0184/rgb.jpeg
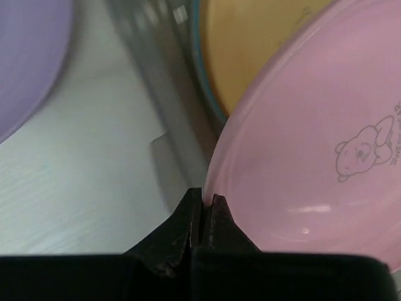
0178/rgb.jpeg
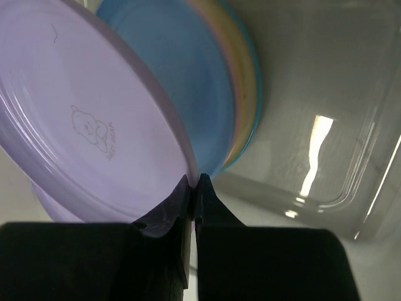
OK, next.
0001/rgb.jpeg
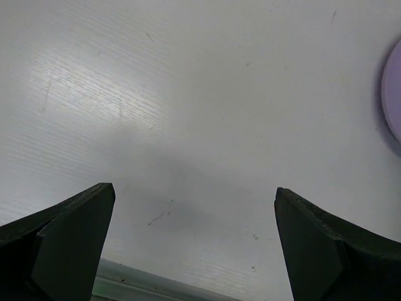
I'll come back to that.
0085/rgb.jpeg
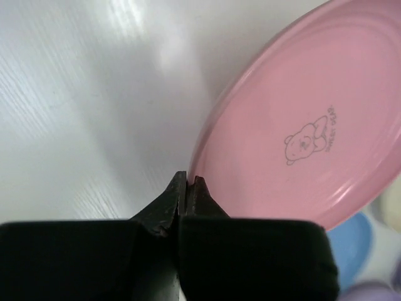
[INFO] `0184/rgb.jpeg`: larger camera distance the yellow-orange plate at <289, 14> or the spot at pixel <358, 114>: the yellow-orange plate at <289, 14>
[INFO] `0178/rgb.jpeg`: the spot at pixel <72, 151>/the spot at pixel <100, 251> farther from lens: the spot at pixel <72, 151>
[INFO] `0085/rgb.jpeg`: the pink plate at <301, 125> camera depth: 16 cm
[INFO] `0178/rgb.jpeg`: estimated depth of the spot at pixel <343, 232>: 24 cm
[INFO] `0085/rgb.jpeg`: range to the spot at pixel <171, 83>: 24 cm
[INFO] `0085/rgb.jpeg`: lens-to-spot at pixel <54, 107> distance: 22 cm
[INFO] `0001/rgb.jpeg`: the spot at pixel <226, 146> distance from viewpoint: 36 cm
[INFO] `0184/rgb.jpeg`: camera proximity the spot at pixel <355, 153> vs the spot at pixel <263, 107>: the spot at pixel <263, 107>
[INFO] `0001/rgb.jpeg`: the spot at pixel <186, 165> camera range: 35 cm
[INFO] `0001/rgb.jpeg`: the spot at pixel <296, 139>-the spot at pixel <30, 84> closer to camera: the spot at pixel <30, 84>
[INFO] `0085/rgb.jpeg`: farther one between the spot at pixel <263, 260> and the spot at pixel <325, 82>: the spot at pixel <325, 82>
